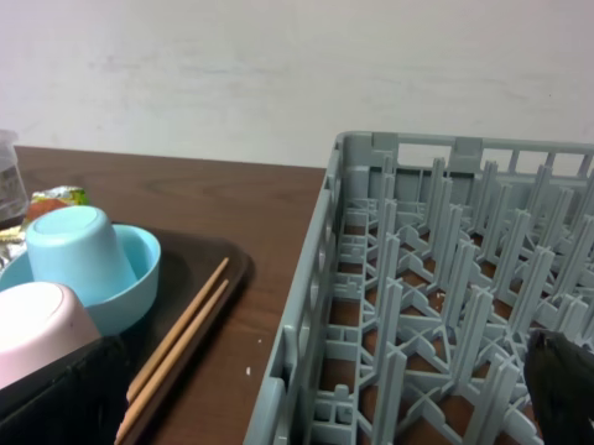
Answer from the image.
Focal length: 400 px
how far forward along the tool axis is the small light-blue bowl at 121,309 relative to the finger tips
approximately 17.1 cm
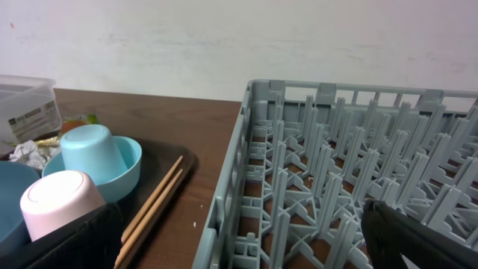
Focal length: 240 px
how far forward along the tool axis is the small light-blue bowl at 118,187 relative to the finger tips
approximately 17.1 cm
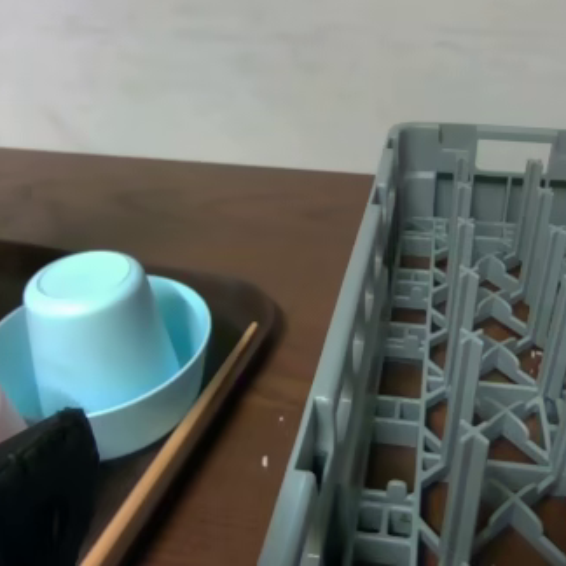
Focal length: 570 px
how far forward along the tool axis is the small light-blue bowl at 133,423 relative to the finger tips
approximately 14.5 cm
